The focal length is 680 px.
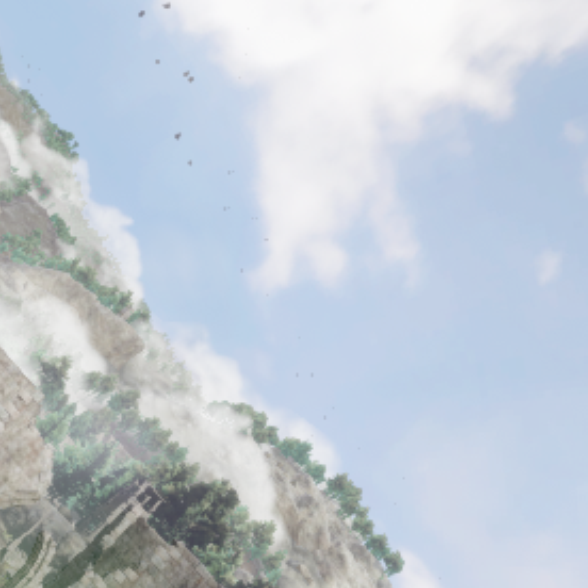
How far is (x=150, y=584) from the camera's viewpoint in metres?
28.9

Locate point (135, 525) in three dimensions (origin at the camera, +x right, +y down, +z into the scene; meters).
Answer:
(-8.59, 12.33, 34.49)

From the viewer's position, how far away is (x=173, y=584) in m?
29.3

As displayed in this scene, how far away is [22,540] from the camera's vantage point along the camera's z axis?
194ft

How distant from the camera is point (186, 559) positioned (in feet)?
97.9

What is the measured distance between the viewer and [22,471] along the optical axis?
27.9m

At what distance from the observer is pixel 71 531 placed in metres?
60.2

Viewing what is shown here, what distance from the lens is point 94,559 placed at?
101ft

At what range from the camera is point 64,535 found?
58.5 metres

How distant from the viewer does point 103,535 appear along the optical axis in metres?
32.7
